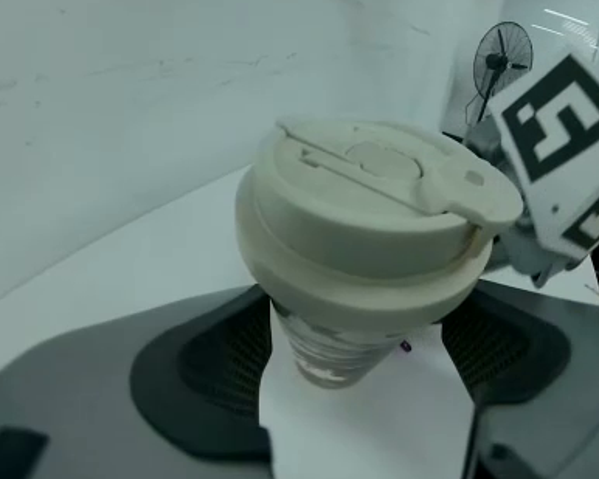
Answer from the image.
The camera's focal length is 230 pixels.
Tell me the distance between the camera and the surface at (508, 346). In millimeters, please. 81
Is the cream lid at (371, 166) more remote from the camera than the surface at (194, 239)? (yes/no) no
What's the range from the camera to the surface at (394, 84)? In millimeters, please. 714
Tell me which of the surface at (230, 270) and the surface at (385, 82) sits nearer to the lens. surface at (230, 270)
